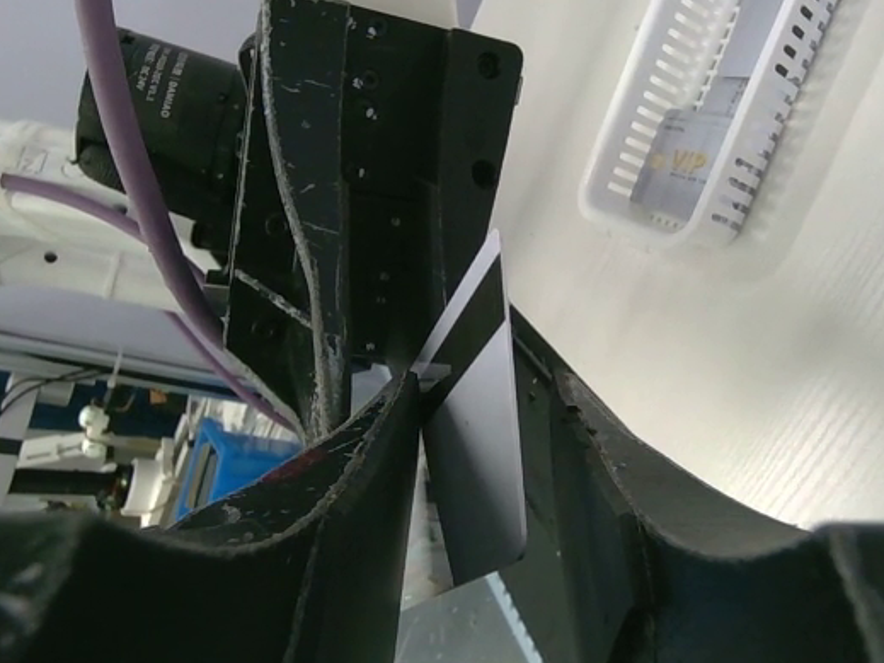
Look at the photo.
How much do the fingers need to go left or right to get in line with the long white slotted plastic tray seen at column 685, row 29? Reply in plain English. That's 11.3 centimeters to the right.
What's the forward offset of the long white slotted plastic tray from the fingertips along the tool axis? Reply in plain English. Still 29.2 centimeters.
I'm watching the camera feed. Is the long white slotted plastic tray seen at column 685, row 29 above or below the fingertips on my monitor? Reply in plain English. In the photo, the long white slotted plastic tray seen at column 685, row 29 is above the fingertips.
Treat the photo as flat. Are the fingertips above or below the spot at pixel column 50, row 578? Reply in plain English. In the photo, the fingertips are above the spot at pixel column 50, row 578.
